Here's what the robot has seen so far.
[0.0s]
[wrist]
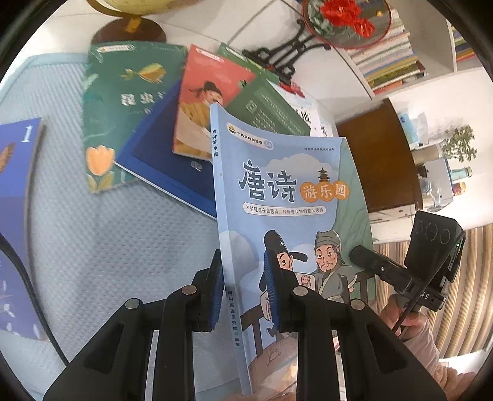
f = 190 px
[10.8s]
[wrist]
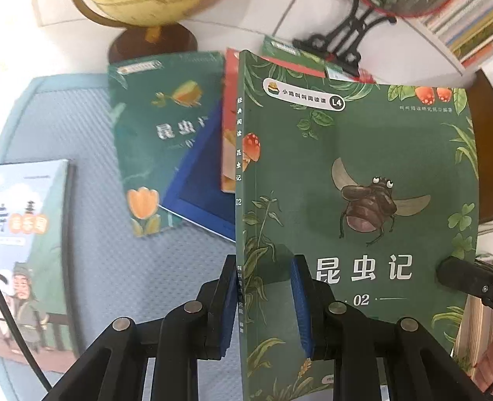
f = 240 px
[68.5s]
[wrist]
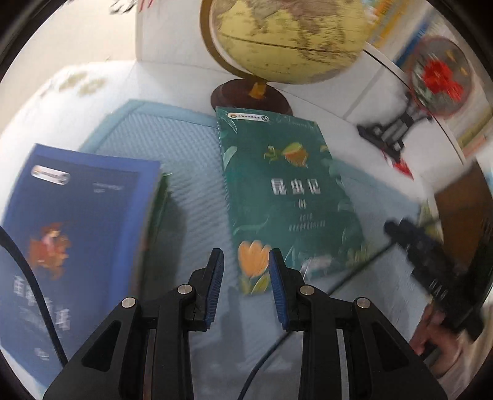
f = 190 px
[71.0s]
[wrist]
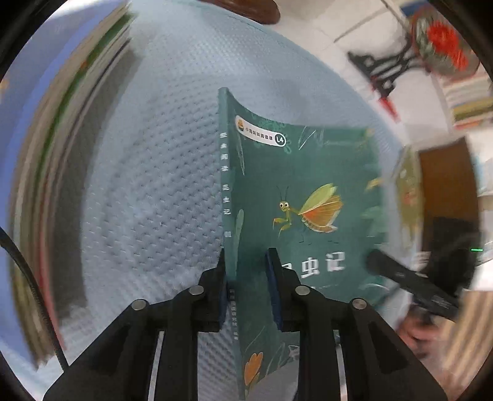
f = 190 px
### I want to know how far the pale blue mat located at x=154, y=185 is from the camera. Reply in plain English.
It's roughly 10.4 cm from the lens.

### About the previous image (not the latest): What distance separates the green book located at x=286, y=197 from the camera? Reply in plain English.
19.8 cm or so.

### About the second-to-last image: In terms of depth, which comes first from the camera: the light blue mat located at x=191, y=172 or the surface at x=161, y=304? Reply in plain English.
the surface at x=161, y=304

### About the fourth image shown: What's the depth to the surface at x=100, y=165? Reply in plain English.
I'd say 8.9 cm.

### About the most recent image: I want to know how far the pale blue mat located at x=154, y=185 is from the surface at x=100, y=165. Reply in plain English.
Roughly 3.9 cm in a straight line.

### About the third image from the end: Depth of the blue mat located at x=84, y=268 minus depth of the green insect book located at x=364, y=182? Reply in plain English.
5.0 cm more distance.

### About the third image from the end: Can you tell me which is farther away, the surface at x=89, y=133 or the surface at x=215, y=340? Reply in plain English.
That would be the surface at x=89, y=133.

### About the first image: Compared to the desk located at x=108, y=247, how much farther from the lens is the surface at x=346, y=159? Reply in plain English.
Estimated 4.6 cm.

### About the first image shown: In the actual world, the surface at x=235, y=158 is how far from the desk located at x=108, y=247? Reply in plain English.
The distance is about 14.7 cm.

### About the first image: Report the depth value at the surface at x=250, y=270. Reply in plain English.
Its depth is about 12.2 cm.

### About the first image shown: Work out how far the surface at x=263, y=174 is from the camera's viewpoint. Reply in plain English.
15.2 cm.

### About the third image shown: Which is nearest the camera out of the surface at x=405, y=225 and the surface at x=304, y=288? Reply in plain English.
The surface at x=304, y=288, by the look of it.

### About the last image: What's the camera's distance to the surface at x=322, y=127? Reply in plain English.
Roughly 17.1 cm from the viewpoint.

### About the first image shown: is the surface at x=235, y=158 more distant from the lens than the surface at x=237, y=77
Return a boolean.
false

